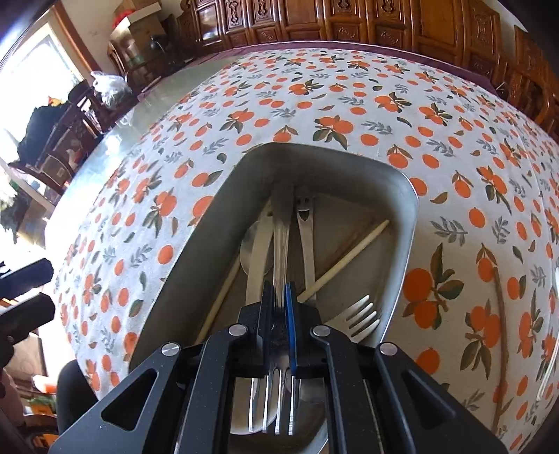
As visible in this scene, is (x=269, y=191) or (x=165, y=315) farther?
(x=269, y=191)

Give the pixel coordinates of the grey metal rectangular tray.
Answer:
(407, 223)

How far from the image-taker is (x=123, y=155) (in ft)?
1.146

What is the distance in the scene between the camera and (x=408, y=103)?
8.78 inches

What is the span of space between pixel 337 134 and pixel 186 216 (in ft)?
0.615

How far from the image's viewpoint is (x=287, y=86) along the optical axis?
11.69 inches

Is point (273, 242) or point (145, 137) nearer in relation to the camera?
point (273, 242)

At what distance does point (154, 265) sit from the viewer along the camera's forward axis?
0.194m

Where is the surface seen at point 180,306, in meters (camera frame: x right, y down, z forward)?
(-0.067, 0.048, 0.130)

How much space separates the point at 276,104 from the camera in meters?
0.272

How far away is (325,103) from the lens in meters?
0.251

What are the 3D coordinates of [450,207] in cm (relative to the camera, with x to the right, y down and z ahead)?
(15.6, -2.5, 14.8)

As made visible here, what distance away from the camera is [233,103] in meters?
0.307

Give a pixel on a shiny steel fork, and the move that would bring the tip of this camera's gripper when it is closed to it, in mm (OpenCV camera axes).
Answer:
(281, 244), offset (1, -31, 15)

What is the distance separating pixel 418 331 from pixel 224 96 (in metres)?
0.438

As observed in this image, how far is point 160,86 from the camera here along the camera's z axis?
57.5cm

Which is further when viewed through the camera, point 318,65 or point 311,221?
point 318,65

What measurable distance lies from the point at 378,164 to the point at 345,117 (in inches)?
5.85

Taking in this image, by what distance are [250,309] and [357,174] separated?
0.111 metres
